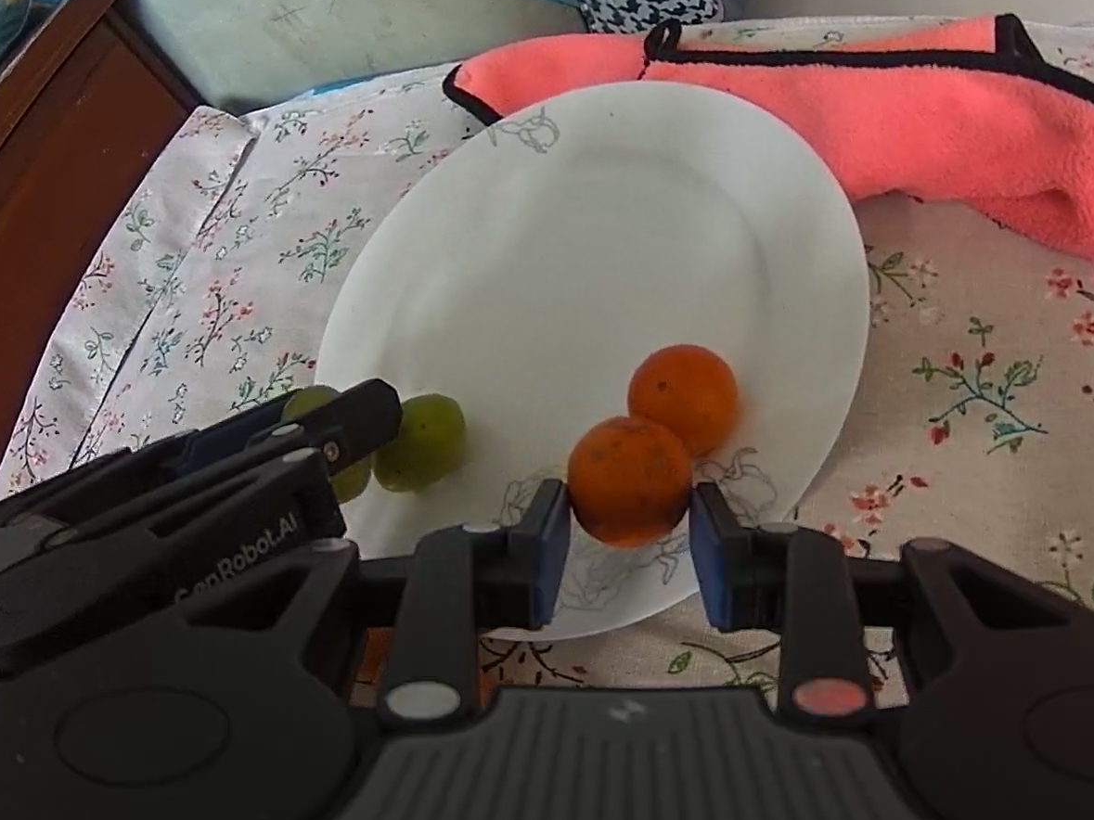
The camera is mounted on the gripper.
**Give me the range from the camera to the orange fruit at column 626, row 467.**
13.6 cm

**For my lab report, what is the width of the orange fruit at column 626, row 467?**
2.5 cm

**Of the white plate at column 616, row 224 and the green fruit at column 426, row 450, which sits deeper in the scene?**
the white plate

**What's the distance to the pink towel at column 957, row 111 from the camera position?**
18.2 cm

